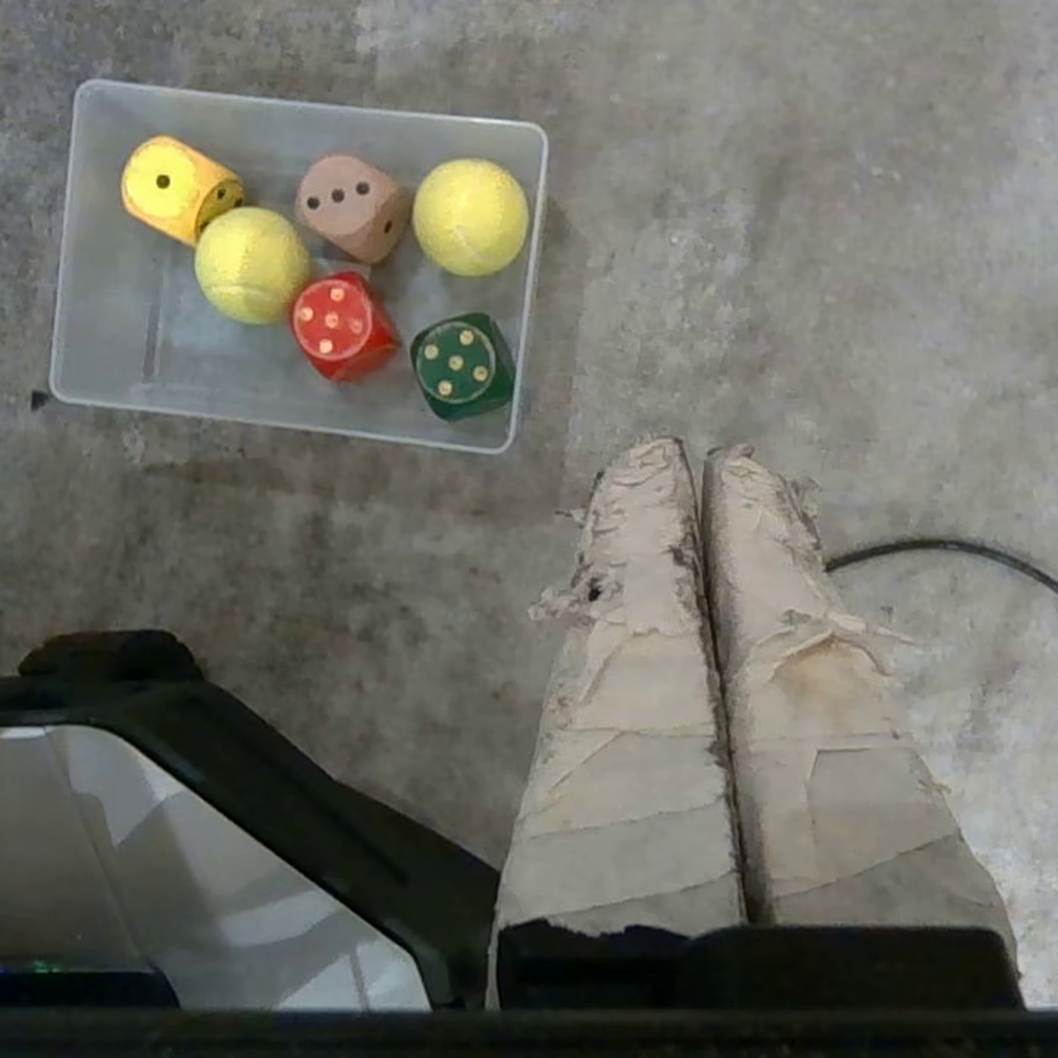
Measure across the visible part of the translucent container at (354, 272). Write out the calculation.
Actual size ≈ 29.4 cm
Edge pixels: (62, 243), (531, 290)
Apparent size = sqrt((531 - 62)^2 + (290 - 243)^2) = 471 px
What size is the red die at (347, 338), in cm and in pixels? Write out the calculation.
Actual size ≈ 5.8 cm
Edge pixels: (314, 282), (367, 372)
Apparent size = sqrt((367 - 314)^2 + (372 - 282)^2) = 104 px
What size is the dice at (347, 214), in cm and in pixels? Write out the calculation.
Actual size ≈ 5.0 cm
Edge pixels: (330, 242), (377, 169)
Apparent size = sqrt((377 - 330)^2 + (242 - 169)^2) = 87 px
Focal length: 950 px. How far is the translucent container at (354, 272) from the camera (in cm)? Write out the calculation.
Distance = focal length * actual size / apparent size = 950 * 29.4 / 471 = 59.3 cm
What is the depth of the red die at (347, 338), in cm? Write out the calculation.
Distance = focal length * actual size / apparent size = 950 * 5.8 / 104 = 53.0 cm
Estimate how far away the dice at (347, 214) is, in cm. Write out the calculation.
Distance = focal length * actual size / apparent size = 950 * 5.0 / 87 = 54.6 cm
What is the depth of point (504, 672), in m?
0.600
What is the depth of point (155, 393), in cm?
60.2
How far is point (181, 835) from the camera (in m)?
0.358
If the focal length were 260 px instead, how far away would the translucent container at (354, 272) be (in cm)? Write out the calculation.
Distance = focal length * actual size / apparent size = 260 * 29.4 / 471 = 16.2 cm
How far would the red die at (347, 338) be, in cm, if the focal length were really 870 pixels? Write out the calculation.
Distance = focal length * actual size / apparent size = 870 * 5.8 / 104 = 48.5 cm
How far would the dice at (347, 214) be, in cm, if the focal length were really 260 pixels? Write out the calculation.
Distance = focal length * actual size / apparent size = 260 * 5.0 / 87 = 14.9 cm
